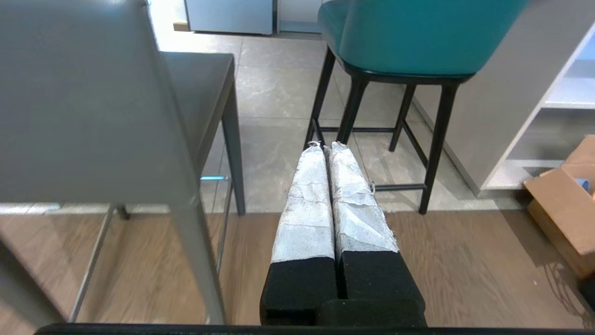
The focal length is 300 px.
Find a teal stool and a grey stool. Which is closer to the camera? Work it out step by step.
Teal stool: at (410, 42), depth: about 65.8 cm
Grey stool: at (114, 106), depth: about 29.5 cm
Depths: 29.5 < 65.8
Answer: grey stool
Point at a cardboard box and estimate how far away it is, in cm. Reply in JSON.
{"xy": [567, 203], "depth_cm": 96.8}
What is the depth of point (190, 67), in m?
0.615
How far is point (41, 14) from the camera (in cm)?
23.8
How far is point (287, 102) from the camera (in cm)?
166.0
